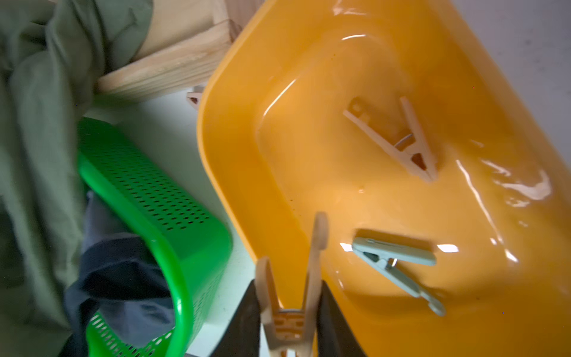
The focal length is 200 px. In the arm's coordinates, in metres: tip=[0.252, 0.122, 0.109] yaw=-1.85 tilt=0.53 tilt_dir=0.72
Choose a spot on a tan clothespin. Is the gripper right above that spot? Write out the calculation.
Tan clothespin: at (288, 325)
Going straight down, the gripper lands at: (288, 291)
Gap right in the picture ~ 0.008 m
Gap up in the picture ~ 0.001 m
Picture right, in the arm's axes = (cos(yaw), sin(yaw)) = (cos(-1.85), sin(-1.85)) = (-0.276, -0.961)
Picture up, in the arm's axes = (-sin(yaw), cos(yaw)) = (0.961, -0.276)
Move = gap right * picture right + gap up * picture up = 0.008 * (-0.276, -0.961) + 0.001 * (0.961, -0.276) = (-0.001, -0.008) m
New position = tip + move = (0.252, 0.122) + (-0.001, -0.008) = (0.251, 0.114) m
Distance to move = sqrt((-0.001)**2 + (-0.008)**2) = 0.008 m
Lined up (within 0.02 m)? 0.008 < 0.02, so yes
